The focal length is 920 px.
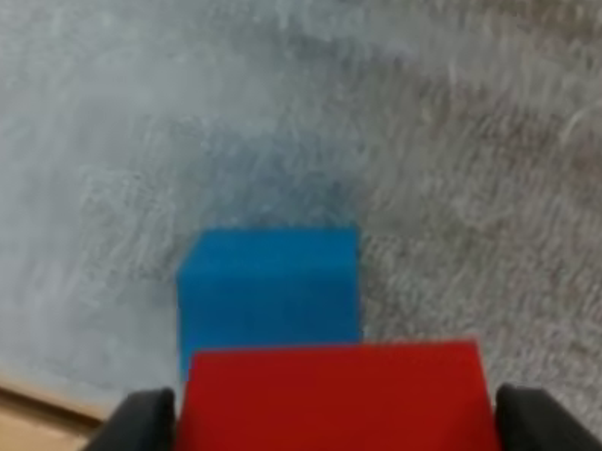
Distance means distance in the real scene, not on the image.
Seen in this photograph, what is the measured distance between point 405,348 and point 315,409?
0.061 feet

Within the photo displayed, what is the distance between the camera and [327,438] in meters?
0.116

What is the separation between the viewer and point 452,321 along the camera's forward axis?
0.798 feet

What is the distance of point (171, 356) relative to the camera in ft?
0.818

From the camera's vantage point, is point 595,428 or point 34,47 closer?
point 34,47

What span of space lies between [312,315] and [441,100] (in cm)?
6.7

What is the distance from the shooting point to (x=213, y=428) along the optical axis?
11.7cm

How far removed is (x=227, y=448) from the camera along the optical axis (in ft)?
0.376

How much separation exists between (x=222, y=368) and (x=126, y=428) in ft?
0.076

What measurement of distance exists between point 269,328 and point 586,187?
9.1cm

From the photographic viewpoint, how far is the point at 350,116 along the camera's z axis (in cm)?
23.1

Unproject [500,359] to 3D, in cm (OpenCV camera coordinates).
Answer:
(5.3, 3.6, 24.6)

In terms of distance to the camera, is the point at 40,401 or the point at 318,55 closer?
the point at 318,55

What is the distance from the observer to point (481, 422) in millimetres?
119

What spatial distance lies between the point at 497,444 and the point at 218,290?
9.2 cm

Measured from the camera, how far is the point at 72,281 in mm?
245

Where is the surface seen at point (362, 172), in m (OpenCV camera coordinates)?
(0.016, -0.013, 0.234)

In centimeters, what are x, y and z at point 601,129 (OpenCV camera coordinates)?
(7.3, -2.3, 23.0)

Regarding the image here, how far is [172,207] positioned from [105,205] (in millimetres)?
17

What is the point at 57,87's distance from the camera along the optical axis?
0.232 meters
